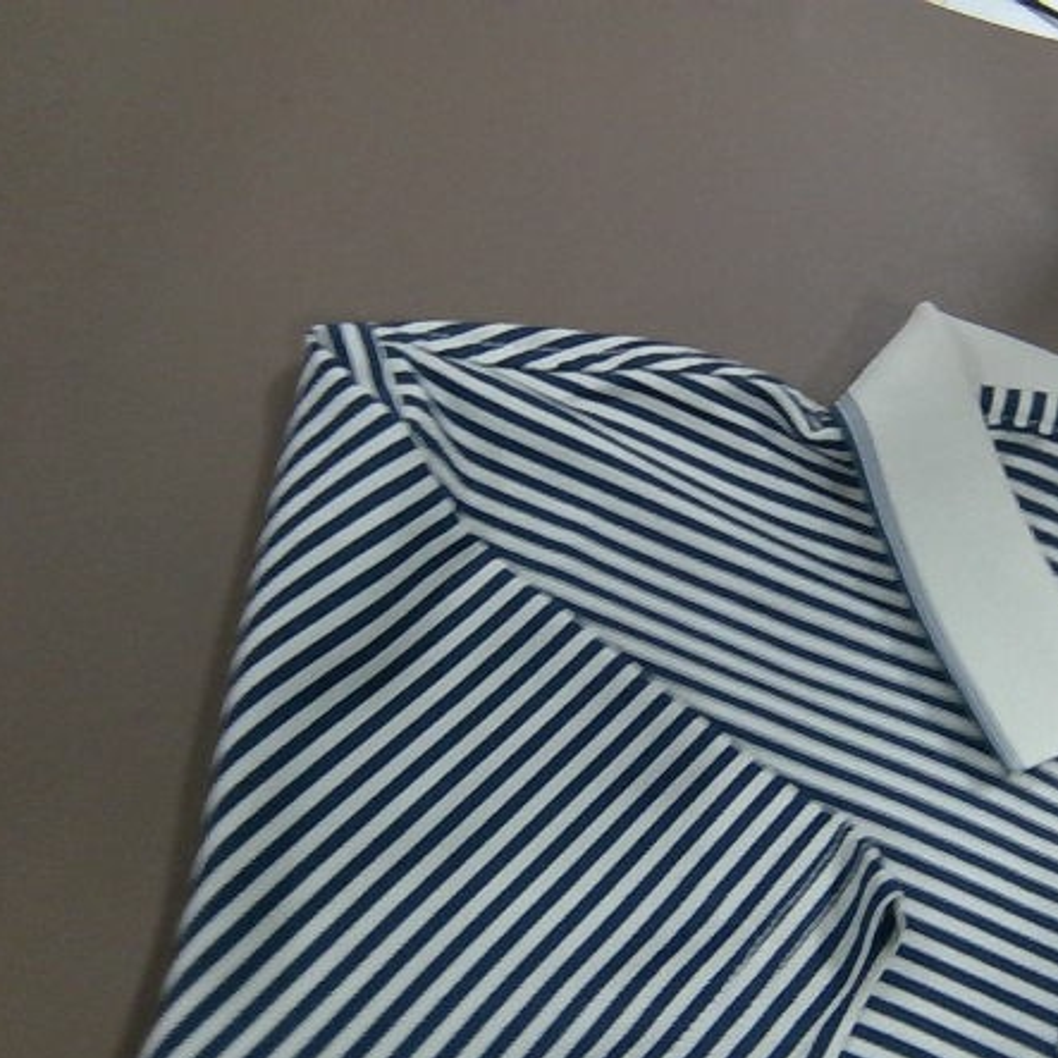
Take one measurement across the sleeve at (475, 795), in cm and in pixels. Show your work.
Real span ≈ 13.9 cm
Opposite edges: (223, 731), (896, 903)
Span in pixels = sqrt((896 - 223)^2 + (903 - 731)^2) = 695 px
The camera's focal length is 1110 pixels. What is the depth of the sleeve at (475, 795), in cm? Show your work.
Depth = focal length * real span / span in pixels = 1110 * 13.9 / 695 = 22.2 cm
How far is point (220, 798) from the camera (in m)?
0.21
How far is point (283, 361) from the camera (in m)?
0.25
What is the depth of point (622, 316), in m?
0.28
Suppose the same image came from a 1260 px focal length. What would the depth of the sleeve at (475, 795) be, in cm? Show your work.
Depth = focal length * real span / span in pixels = 1260 * 13.9 / 695 = 25.2 cm
